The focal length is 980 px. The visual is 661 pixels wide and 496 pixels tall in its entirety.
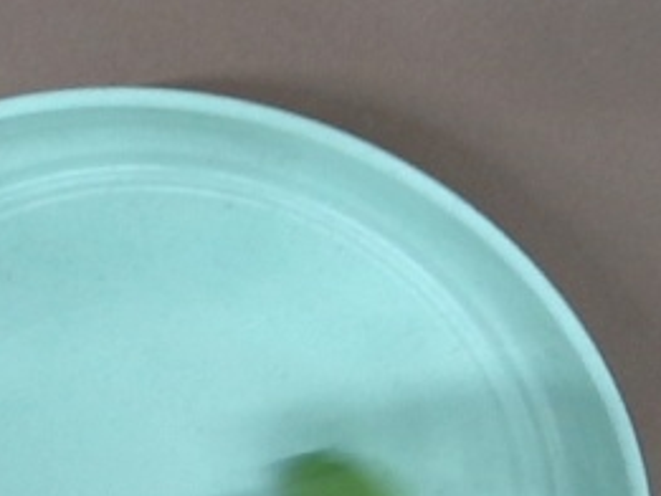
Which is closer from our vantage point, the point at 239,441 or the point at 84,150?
the point at 84,150

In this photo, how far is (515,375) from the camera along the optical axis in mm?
196

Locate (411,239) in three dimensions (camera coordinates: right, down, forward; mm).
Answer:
(15, -2, 188)

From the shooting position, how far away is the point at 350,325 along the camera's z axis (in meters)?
0.199

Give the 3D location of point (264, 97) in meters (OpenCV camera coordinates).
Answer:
(-0.013, -0.030, 0.198)

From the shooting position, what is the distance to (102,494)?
208 mm

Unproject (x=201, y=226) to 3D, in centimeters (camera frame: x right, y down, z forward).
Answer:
(-2.6, -0.4, 19.3)

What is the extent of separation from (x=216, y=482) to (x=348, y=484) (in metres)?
0.028

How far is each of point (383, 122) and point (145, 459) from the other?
86mm

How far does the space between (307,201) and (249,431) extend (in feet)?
0.170

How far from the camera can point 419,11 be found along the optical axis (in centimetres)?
19.5

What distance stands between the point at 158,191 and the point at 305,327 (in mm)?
40

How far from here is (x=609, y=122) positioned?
20.2cm

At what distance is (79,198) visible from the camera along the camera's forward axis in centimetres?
19.1

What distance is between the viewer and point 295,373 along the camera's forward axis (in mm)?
202

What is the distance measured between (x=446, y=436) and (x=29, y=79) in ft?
0.370

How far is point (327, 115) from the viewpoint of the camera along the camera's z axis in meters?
0.200

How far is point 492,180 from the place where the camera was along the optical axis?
20.4 centimetres

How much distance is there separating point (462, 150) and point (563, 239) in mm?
29
